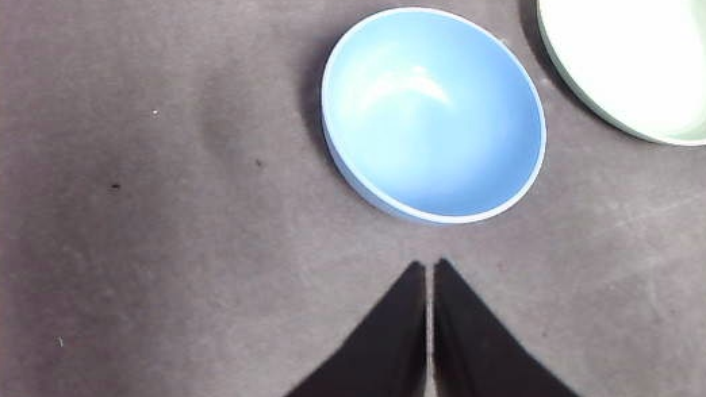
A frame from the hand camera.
Query: Estimate how far from the lens the blue bowl at x=432, y=114 is.
a) 875 mm b) 398 mm c) 1924 mm
Result: b)
Query: Compute the lateral displacement of the green plate at x=644, y=34 from the center of the fingertips.
a) left 178 mm b) right 178 mm
Result: b)
Query: How far ahead along the tool axis is the green plate at x=644, y=34 from the TCP?
a) 407 mm b) 699 mm
Result: a)
